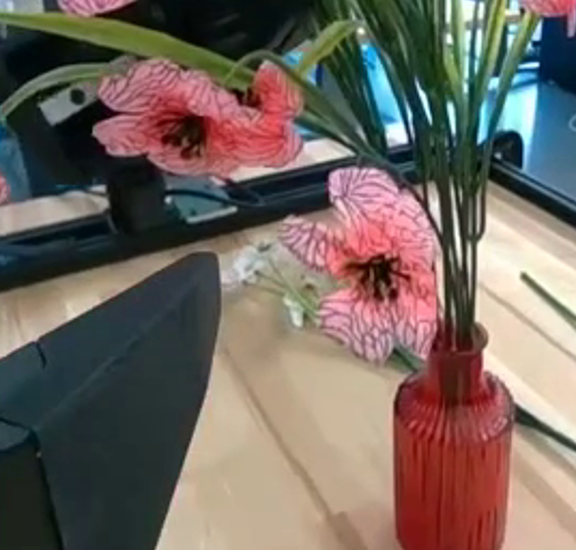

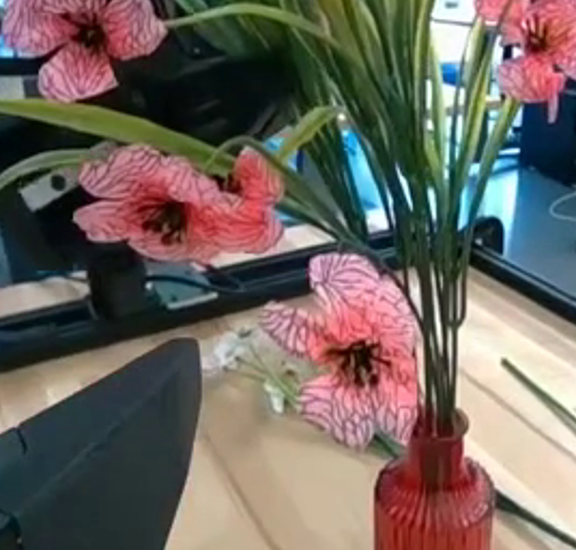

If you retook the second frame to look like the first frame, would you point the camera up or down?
down

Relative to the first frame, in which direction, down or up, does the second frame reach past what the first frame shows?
up

